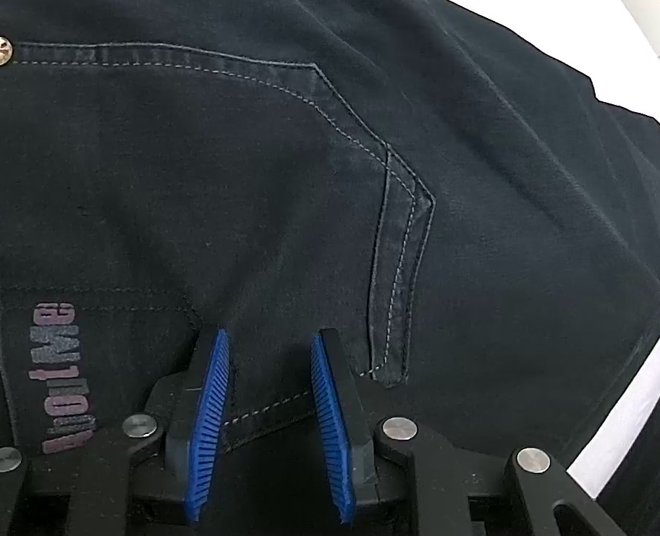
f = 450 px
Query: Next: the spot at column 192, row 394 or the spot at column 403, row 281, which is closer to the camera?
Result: spot at column 192, row 394
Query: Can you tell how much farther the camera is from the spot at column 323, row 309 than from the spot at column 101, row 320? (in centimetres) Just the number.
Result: 3.6
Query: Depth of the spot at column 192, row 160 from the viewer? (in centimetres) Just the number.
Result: 11.4
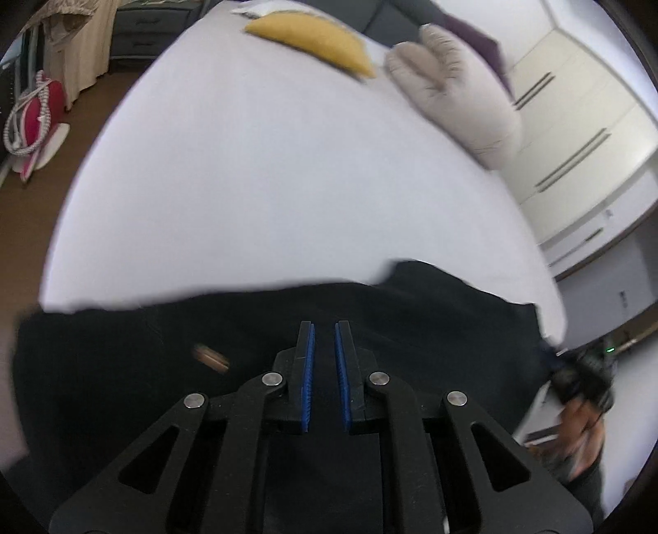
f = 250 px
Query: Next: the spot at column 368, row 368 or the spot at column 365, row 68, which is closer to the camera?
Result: spot at column 368, row 368
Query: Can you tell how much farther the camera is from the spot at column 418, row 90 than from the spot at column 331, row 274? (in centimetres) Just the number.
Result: 70.3
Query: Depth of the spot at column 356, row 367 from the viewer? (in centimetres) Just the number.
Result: 8.5
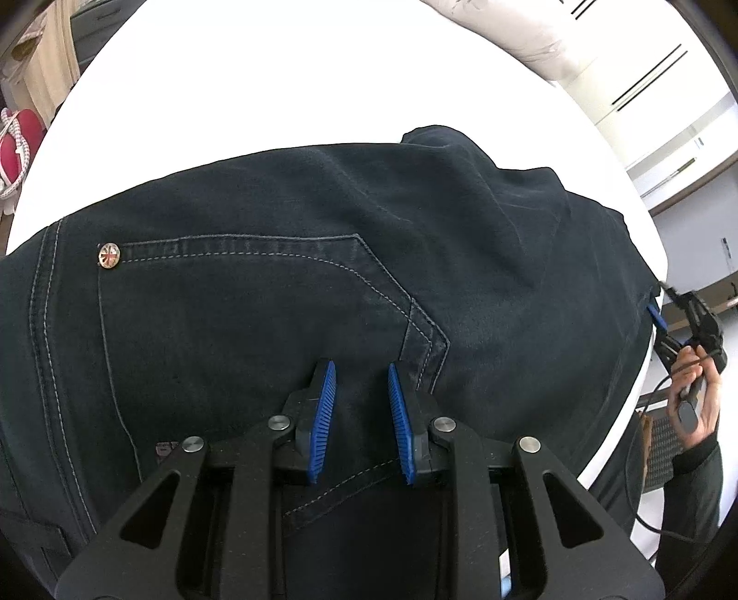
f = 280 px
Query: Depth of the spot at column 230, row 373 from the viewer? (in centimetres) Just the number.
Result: 9.7
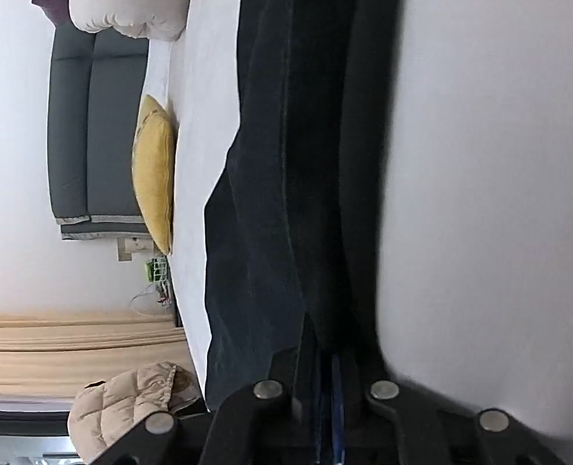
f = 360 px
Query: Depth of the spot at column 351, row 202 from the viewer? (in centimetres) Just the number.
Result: 10.6
